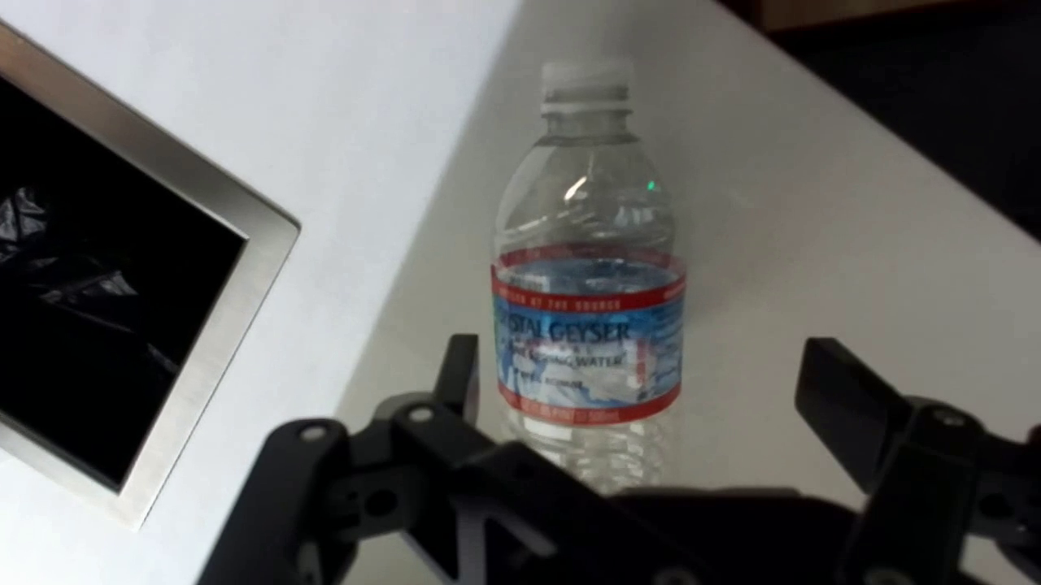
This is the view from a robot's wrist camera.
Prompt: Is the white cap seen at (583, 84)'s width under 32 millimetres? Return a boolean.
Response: true

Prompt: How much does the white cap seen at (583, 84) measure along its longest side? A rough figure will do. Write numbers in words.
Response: twenty-five millimetres

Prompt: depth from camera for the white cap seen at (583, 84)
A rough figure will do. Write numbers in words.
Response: one hundred sixty-nine millimetres

